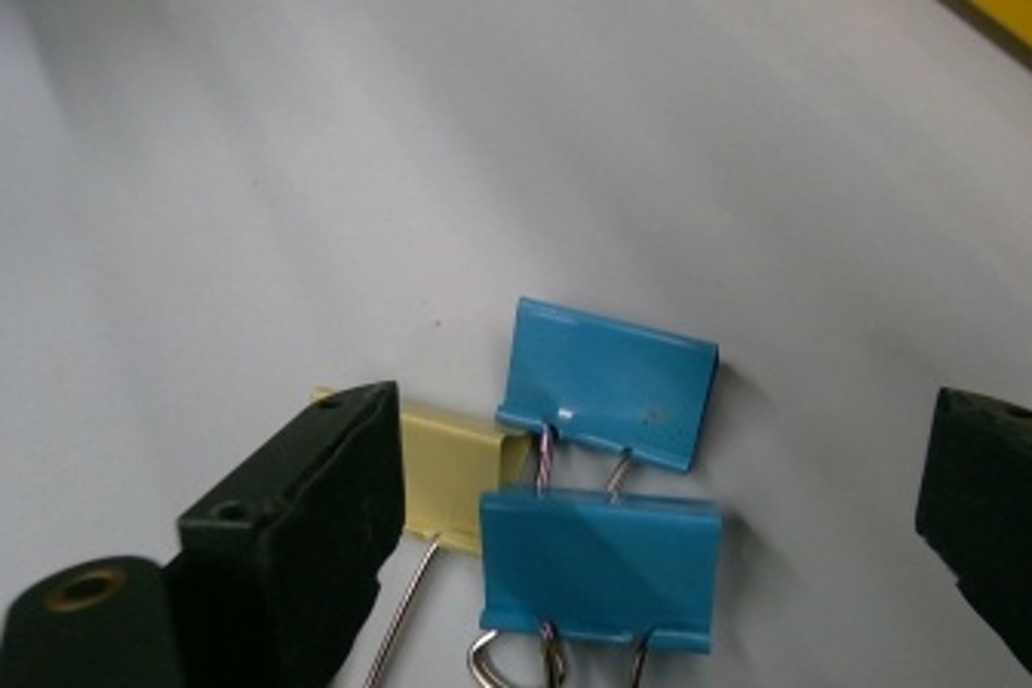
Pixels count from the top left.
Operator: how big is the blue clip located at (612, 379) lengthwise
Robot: 4.0 centimeters.
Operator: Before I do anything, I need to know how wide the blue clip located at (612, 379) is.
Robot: 2.5 centimeters.
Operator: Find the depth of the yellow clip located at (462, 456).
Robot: 12.8 centimeters.
